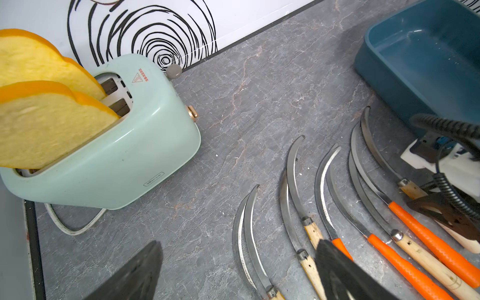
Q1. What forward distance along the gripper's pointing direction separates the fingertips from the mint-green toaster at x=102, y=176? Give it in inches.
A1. About 4.9 in.

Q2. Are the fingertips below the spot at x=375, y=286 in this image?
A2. No.

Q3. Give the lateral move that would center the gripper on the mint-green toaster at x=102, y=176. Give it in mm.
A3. 181 mm to the left.

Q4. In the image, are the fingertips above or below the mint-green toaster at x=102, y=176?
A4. Below.

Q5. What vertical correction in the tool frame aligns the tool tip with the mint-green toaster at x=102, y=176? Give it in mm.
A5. 41 mm down.

